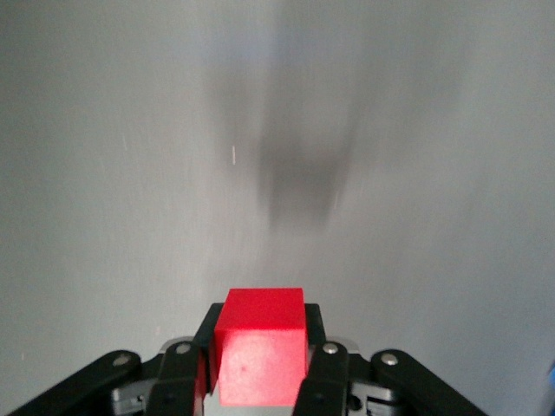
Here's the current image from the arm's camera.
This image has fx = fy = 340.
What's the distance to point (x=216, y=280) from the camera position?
23.1 centimeters
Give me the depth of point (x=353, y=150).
20.1 centimeters
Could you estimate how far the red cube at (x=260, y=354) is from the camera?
12.9 centimeters
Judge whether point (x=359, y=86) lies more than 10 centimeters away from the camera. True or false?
True
